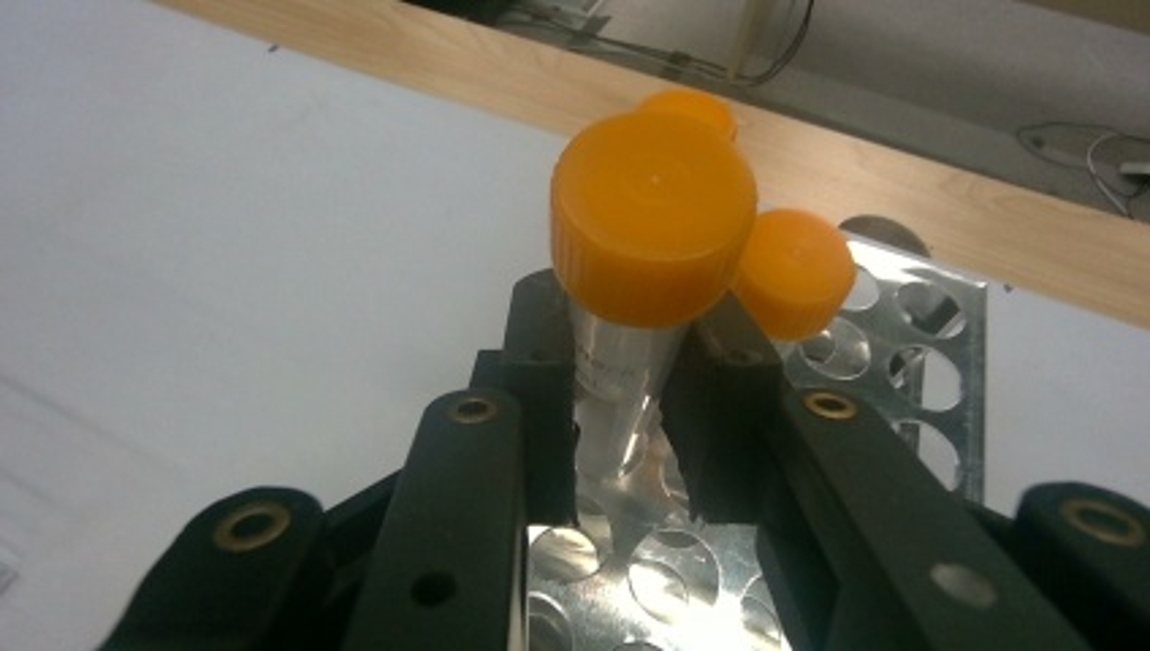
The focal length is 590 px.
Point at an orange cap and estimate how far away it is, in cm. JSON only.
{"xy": [652, 183], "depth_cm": 5.3}
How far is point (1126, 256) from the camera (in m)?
0.309
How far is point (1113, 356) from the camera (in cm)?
24.9
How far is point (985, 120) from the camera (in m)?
1.496
